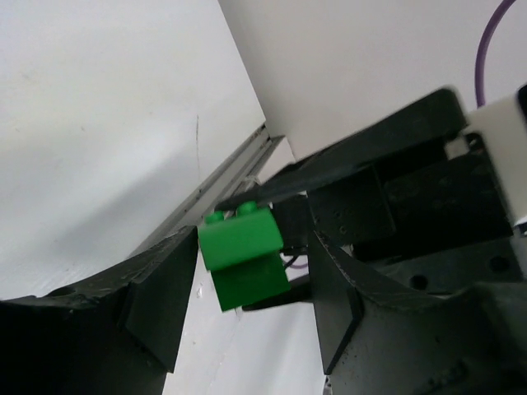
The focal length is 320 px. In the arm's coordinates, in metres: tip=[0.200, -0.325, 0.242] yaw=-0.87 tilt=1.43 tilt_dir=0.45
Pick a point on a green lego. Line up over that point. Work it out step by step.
Green lego: pixel (240, 244)
Spot straight below the gripper: (11, 275)
Gap right in the picture ≈ -0.013 m (measured in the arm's xy plane; from this camera angle, the point appears right of the landing spot)
Gap up in the picture ≈ -0.007 m (measured in the arm's xy plane; from this camera angle, the point appears above the landing spot)
Picture right, in the arm's axes = (cos(yaw), sin(yaw)) = (cos(-0.87), sin(-0.87)) = (0.645, -0.764)
Picture up, in the arm's axes = (-sin(yaw), cos(yaw)) = (0.764, 0.645)
Move = gap right * picture right + gap up * picture up = -0.013 * (0.645, -0.764) + (-0.007) * (0.764, 0.645) = (-0.014, 0.005) m
New position = tip + move = (0.200, -0.325) + (-0.014, 0.005) = (0.186, -0.320) m
Distance to move = sqrt((-0.014)^2 + 0.005^2) = 0.015 m
Lined up before the move (within 0.02 m)? 0.015 < 0.02, so yes
